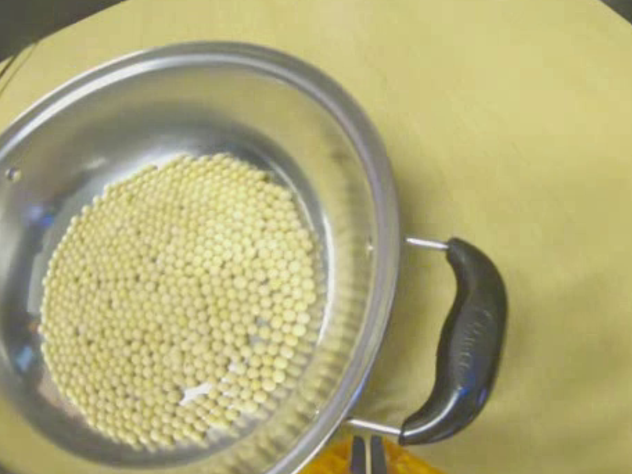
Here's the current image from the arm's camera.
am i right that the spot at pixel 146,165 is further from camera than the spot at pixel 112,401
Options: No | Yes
Yes

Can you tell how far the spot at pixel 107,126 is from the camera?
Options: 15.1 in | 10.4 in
10.4 in

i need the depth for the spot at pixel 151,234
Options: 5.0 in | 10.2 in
10.2 in

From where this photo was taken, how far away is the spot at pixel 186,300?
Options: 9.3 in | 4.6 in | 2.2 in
9.3 in

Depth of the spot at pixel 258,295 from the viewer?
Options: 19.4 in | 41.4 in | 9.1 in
9.1 in

